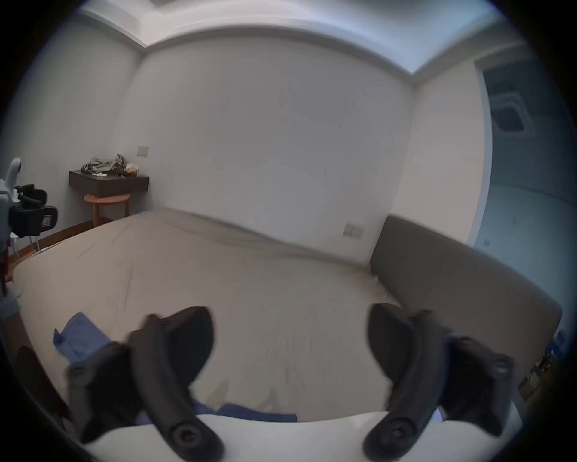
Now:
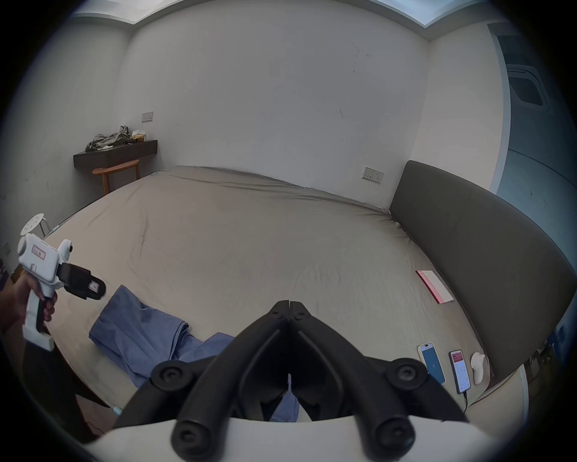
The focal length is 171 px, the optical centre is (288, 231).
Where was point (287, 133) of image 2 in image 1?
[272, 189]
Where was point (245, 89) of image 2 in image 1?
[236, 140]
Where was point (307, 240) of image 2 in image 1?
[283, 304]
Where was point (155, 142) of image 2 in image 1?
[147, 179]
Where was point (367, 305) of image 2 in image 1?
[337, 368]
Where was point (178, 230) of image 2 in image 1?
[161, 285]
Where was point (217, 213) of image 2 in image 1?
[199, 271]
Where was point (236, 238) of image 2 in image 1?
[215, 300]
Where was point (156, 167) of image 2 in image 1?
[145, 205]
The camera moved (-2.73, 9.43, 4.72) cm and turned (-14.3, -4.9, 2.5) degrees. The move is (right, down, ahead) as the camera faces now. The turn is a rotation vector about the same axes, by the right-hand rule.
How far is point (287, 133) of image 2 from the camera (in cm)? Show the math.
Same point in image 1: (272, 189)
Lens distortion: too large to triangulate
Depth by eye ≈ 116.6 cm
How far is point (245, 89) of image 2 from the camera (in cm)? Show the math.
Same point in image 1: (236, 140)
Lens distortion: too large to triangulate
Depth by eye ≈ 99.4 cm
